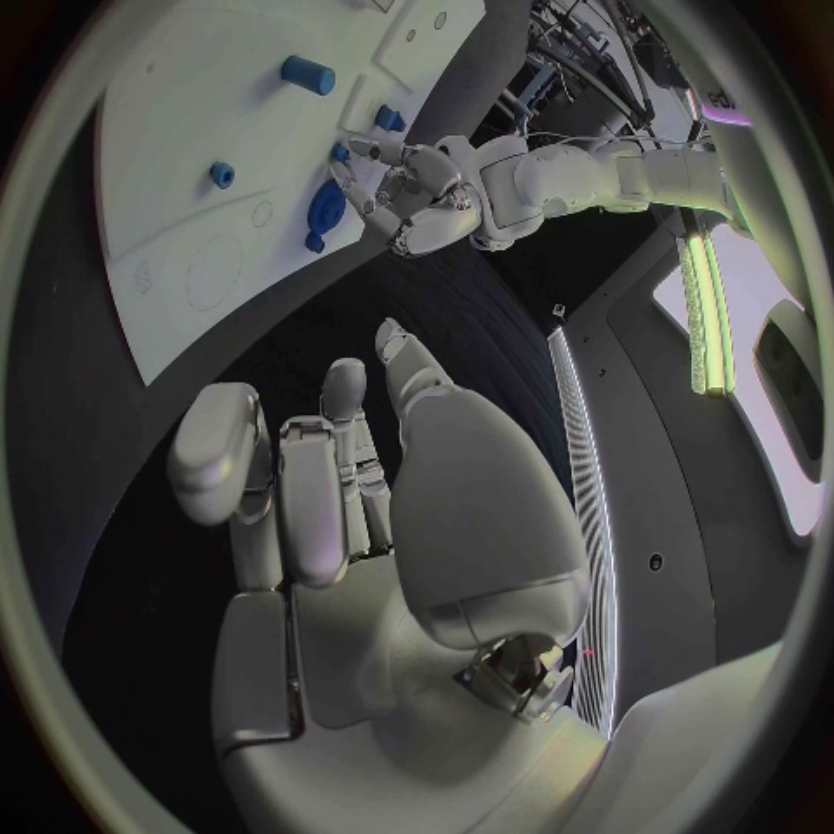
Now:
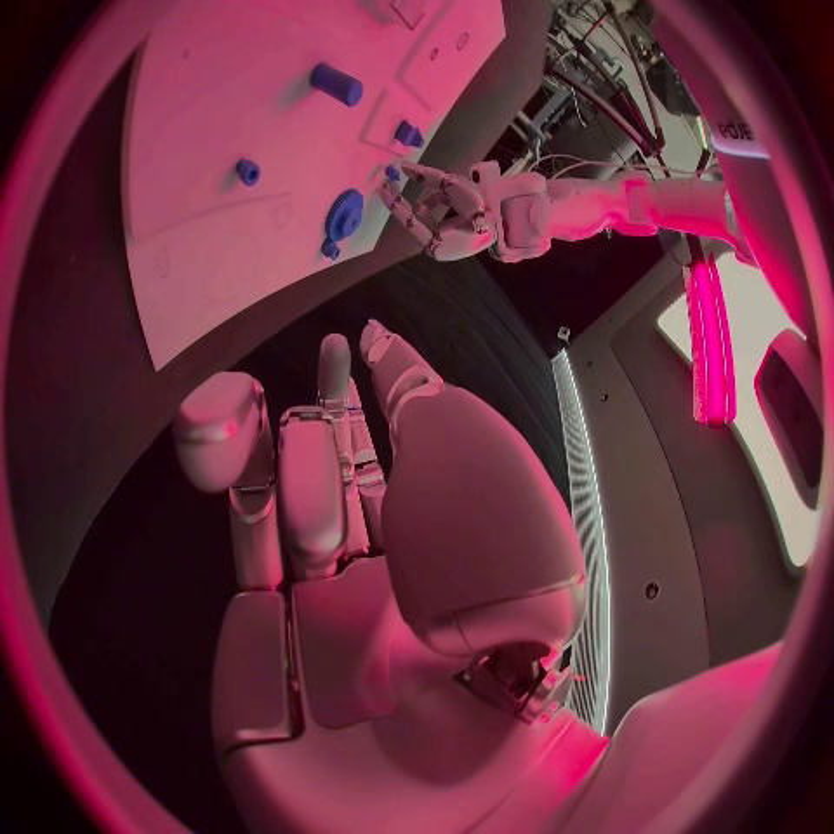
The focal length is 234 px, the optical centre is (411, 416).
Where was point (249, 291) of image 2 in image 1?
[234, 294]
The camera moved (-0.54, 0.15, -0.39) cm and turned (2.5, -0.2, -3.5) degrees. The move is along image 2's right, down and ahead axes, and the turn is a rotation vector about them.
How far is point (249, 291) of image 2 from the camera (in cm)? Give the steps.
In image 1: (234, 294)
Lens distortion: too large to triangulate
Estimated depth ≈ 17.0 cm
